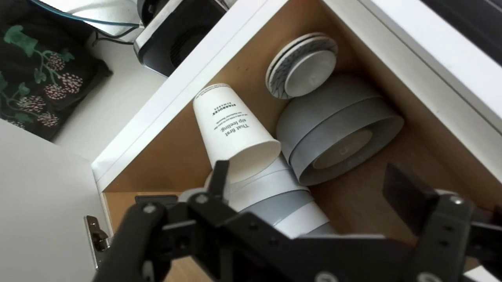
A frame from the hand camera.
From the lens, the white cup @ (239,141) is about 27 centimetres away.
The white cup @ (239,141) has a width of 6 centimetres.
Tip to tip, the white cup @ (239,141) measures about 11 centimetres.
